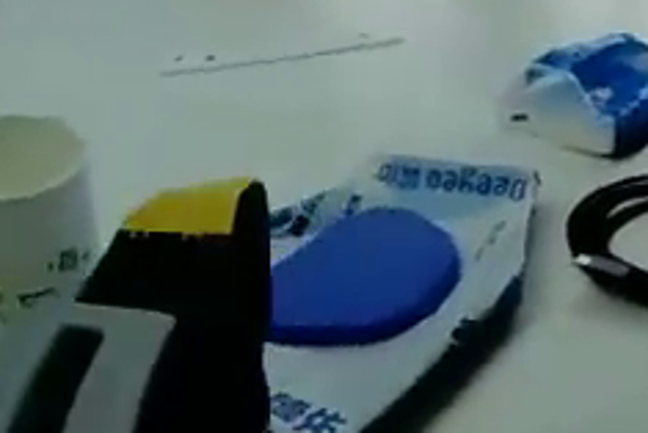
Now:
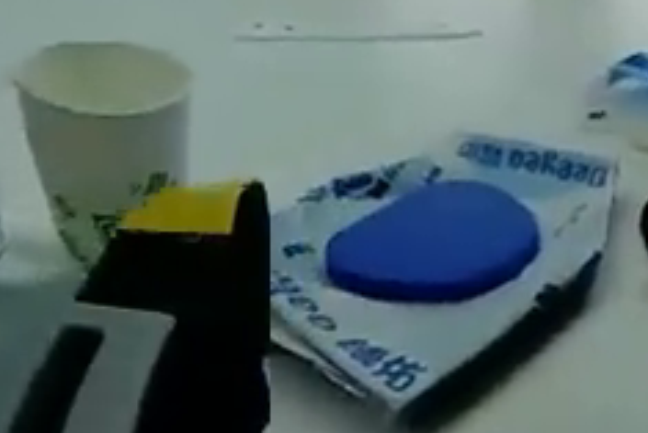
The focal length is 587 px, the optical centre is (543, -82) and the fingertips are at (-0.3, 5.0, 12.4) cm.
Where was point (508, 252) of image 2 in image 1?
[427, 283]
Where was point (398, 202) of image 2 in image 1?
[318, 238]
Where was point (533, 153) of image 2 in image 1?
[450, 171]
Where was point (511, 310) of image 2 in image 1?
[429, 349]
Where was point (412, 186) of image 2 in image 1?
[331, 219]
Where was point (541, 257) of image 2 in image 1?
[461, 286]
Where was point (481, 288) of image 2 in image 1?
[399, 326]
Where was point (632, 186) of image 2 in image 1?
[556, 193]
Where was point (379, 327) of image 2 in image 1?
[300, 379]
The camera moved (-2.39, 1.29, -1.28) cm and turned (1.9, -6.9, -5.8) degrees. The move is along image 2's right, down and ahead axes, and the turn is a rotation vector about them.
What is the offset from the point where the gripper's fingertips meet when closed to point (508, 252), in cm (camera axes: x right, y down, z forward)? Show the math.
Match in image 1: (427, 283)
Lens distortion: too large to triangulate
Estimated depth ≈ 21.6 cm
Right of the camera ≈ -1.5 cm
Down from the camera ≈ 13.9 cm
Offset = (right, down, depth) - fingertips = (-1.5, 13.9, 21.6) - (-0.3, 5.0, 12.4) = (-1.2, 8.9, 9.2) cm
Between the fingers? no
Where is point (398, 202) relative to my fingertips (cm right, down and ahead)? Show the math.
Match in image 1: (318, 238)
Lens distortion: too large to triangulate
Estimated depth ≈ 25.4 cm
Right of the camera ≈ -7.0 cm
Down from the camera ≈ 13.7 cm
Offset = (right, down, depth) - fingertips = (-7.0, 13.7, 25.4) - (-0.3, 5.0, 12.4) = (-6.7, 8.7, 13.0) cm
Between the fingers? no
